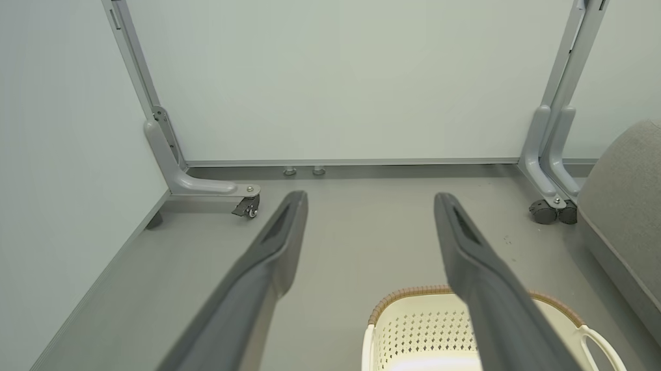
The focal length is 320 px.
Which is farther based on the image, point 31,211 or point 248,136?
point 248,136

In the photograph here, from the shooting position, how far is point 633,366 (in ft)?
1.553

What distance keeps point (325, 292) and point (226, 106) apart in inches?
20.21

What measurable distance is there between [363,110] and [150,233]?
61.5cm

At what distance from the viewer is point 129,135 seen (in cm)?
67.0

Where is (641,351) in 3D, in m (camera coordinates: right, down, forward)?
(0.551, 0.299, 0.491)

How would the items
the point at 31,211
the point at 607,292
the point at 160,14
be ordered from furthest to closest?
1. the point at 160,14
2. the point at 607,292
3. the point at 31,211

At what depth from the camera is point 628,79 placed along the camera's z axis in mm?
715

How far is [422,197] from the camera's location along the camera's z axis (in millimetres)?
867

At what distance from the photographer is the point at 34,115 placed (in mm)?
472

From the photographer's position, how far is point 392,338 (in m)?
0.490

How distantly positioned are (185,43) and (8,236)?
1.633 ft

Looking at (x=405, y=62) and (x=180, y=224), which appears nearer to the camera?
(x=405, y=62)

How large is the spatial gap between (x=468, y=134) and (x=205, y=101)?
690 mm

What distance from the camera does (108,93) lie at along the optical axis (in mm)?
611

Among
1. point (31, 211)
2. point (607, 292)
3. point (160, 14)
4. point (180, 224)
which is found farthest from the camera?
point (180, 224)

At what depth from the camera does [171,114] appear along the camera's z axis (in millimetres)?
836

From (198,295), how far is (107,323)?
0.556 ft

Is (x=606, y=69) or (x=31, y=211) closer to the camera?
(x=31, y=211)

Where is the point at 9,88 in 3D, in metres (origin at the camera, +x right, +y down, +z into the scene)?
(-0.425, -0.129, 0.434)

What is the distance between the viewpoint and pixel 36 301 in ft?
1.574

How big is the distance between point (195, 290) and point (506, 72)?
86.5 centimetres

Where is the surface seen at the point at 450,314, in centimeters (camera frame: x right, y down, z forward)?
(18.8, 20.3, 48.0)
